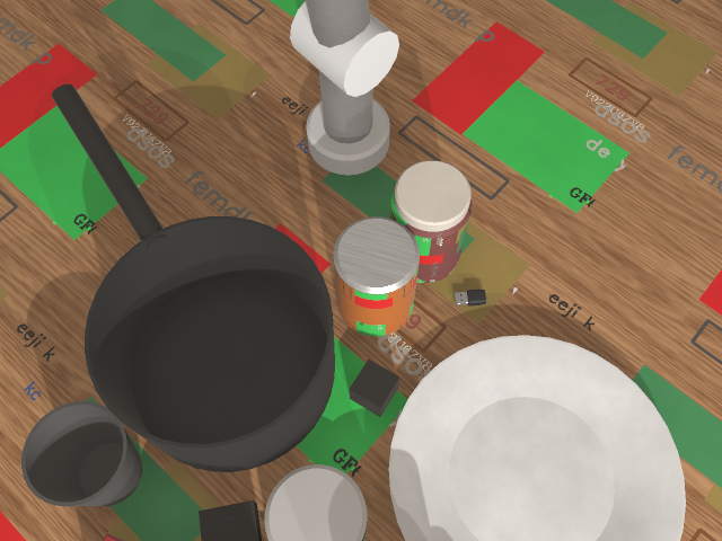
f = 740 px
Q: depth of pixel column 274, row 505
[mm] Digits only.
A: 612
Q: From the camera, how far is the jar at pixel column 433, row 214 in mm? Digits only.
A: 632
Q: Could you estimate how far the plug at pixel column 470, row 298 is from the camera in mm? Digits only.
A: 717
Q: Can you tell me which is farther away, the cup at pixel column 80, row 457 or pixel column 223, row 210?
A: pixel column 223, row 210
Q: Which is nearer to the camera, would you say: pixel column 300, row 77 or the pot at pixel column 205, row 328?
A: pot at pixel column 205, row 328
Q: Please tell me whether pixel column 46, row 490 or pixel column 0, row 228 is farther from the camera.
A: pixel column 0, row 228
